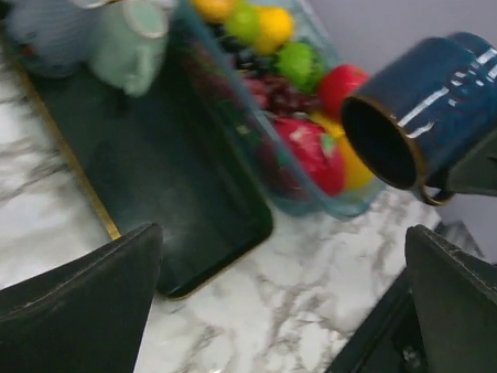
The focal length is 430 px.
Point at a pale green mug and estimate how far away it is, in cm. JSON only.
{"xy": [132, 32], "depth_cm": 41.9}
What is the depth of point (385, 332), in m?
0.57
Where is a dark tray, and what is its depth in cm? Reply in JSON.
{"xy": [151, 157], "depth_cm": 43.7}
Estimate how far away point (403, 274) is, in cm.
67.0
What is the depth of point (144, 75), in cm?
42.6
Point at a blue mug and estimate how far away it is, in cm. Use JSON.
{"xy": [411, 120], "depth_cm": 20.9}
